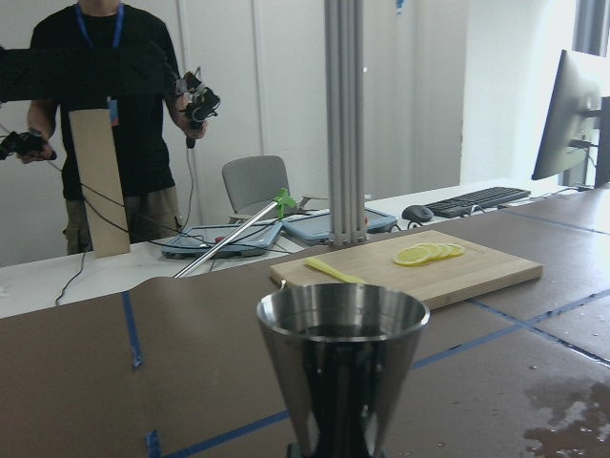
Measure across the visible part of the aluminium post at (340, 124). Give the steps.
Actual span ≈ 6.1 cm
Endpoints: (327, 124), (362, 124)
Span in the image = 362 - 327 = 35 px
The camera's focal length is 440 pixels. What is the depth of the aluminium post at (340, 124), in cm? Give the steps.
Depth = focal length * actual span / span in the image = 440 * 6.1 / 35 = 76.7 cm
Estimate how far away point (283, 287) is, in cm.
63.5
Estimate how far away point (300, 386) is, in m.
0.162
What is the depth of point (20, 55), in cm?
106.9
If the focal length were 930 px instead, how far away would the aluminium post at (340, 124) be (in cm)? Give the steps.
Depth = focal length * actual span / span in the image = 930 * 6.1 / 35 = 162.1 cm
